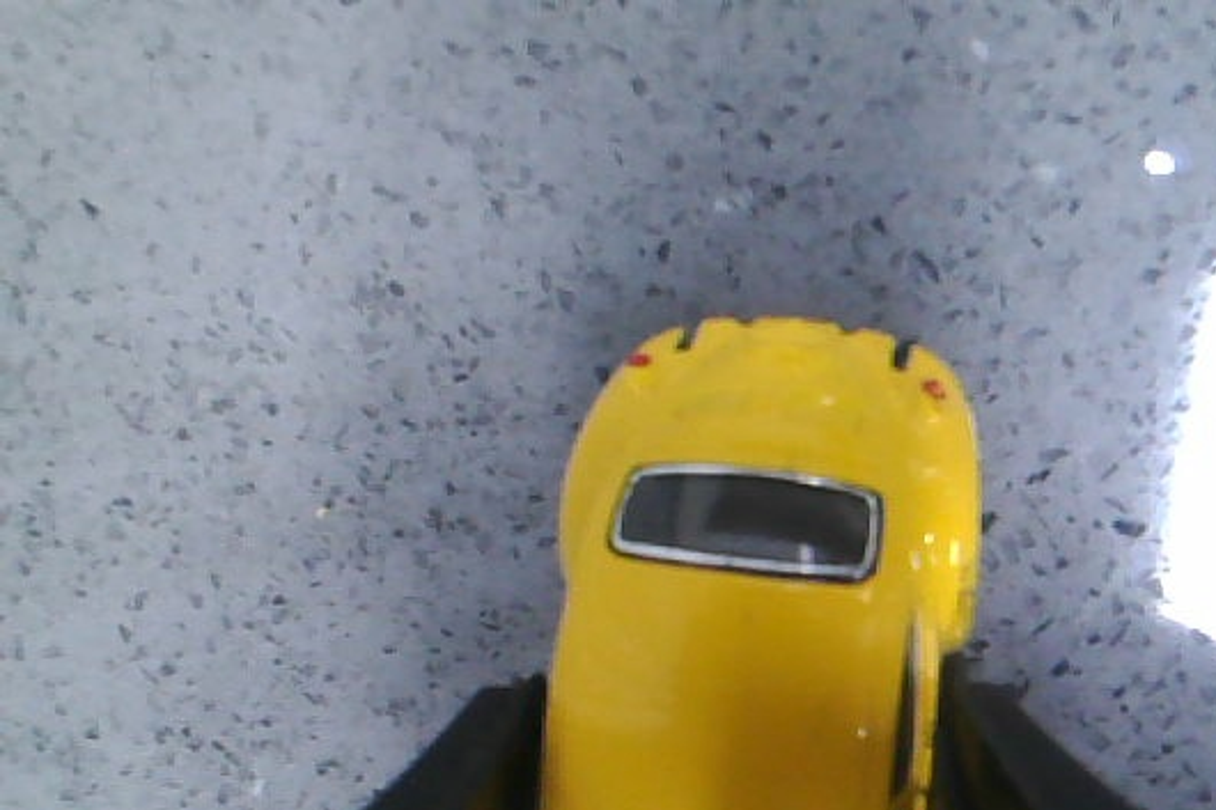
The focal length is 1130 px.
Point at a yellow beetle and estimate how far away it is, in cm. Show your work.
Position in the image: (772, 499)
Opposite edges: (549, 701), (931, 729)
Span in the image = √((931 − 549)² + (729 − 701)²) = 383 px
Real span ≈ 3.7 cm
Distance = focal length × real span ÷ span in the image = 1130 × 3.7 ÷ 383 = 10.9 cm
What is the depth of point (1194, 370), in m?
0.151
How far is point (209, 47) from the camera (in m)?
0.178
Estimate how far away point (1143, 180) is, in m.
0.151
